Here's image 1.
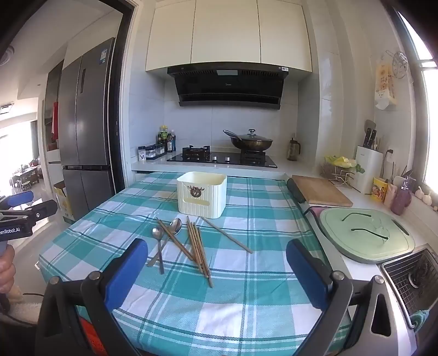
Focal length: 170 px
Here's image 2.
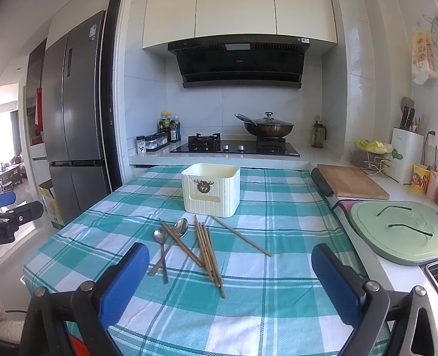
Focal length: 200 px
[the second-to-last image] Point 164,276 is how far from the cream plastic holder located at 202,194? approximately 29.5 cm
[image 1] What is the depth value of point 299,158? approximately 126.5 cm
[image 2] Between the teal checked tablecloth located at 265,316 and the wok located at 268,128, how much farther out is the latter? approximately 83.3 cm
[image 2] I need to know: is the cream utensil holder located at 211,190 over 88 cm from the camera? no
